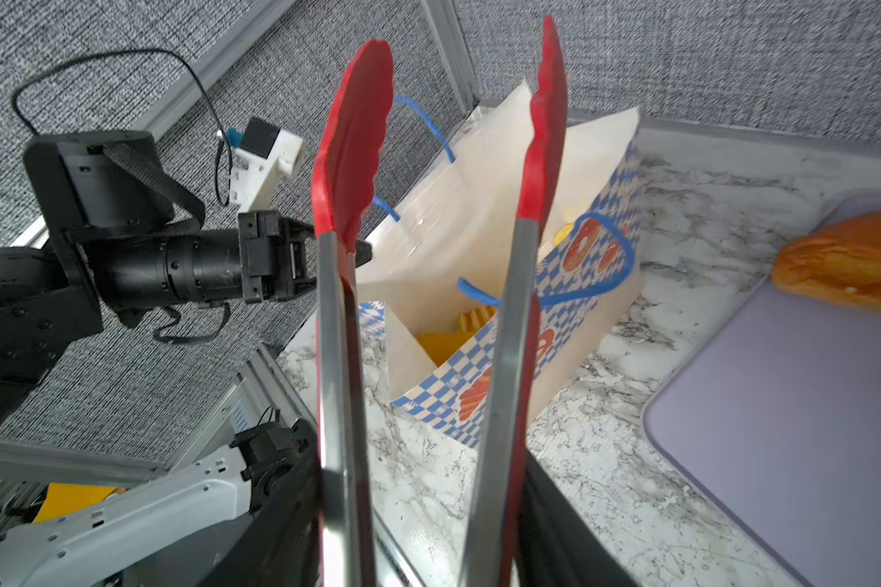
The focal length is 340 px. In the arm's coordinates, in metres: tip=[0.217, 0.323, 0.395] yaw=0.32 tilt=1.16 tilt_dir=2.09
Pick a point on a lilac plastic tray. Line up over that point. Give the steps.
Lilac plastic tray: at (785, 419)
Going straight down, the gripper lands at: (572, 533)
Error right in the image ≈ 0.220 m
Error up in the image ≈ 0.082 m
Image right, in the arm's axes = (cos(yaw), sin(yaw)) = (cos(0.32), sin(0.32)) = (0.949, 0.315)
Image up, in the arm's axes = (-sin(yaw), cos(yaw)) = (-0.315, 0.949)
Move = error right × image right + error up × image up = 0.220 × (0.949, 0.315) + 0.082 × (-0.315, 0.949) = (0.183, 0.147) m
New position = tip + move = (0.217, 0.323) + (0.183, 0.147) = (0.400, 0.470) m
Length of the move = √(0.183² + 0.147²) = 0.235 m
Lined up before moving (within 0.02 m)? 0.235 ≥ 0.02, so no
